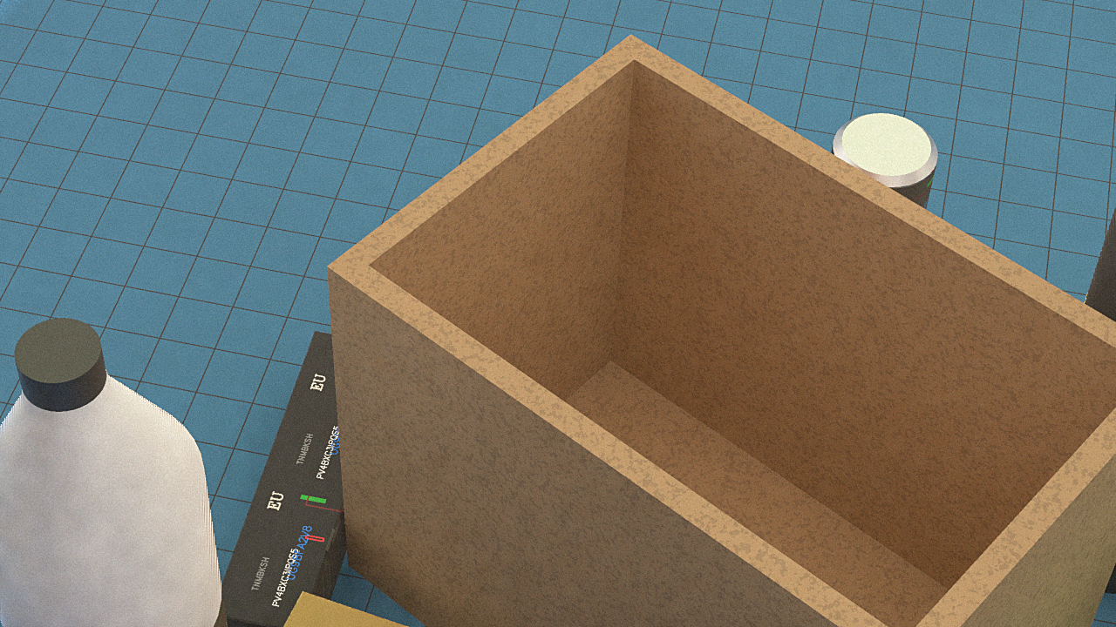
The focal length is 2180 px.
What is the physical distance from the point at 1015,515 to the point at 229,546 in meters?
0.384

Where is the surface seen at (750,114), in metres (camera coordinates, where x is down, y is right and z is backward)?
(-0.090, 0.087, -0.987)

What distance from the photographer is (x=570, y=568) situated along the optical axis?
0.925m

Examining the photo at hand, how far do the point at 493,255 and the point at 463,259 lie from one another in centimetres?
2.5

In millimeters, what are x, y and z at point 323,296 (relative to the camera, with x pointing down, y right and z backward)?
(-9, -129, -1200)

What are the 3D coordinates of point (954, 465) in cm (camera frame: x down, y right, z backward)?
(7.1, 18.5, -102.1)

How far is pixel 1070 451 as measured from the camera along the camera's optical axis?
95.9 cm

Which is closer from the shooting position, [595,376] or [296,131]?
[595,376]

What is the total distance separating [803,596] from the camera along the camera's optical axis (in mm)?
816

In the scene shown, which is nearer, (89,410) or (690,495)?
(89,410)

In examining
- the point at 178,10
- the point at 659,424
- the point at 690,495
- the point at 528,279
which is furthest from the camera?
the point at 178,10

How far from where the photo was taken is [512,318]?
41.43 inches

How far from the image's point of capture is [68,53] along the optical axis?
4.339 ft

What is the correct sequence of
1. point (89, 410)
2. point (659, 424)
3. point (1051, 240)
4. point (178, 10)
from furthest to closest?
point (178, 10), point (1051, 240), point (659, 424), point (89, 410)

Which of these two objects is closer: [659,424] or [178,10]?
[659,424]

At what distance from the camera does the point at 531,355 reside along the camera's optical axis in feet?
3.581

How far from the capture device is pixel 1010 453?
988mm

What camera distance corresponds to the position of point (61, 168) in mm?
1258

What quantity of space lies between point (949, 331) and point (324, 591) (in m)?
0.323

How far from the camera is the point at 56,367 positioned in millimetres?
760

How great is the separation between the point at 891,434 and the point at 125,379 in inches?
15.98

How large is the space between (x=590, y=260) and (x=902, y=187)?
0.524ft
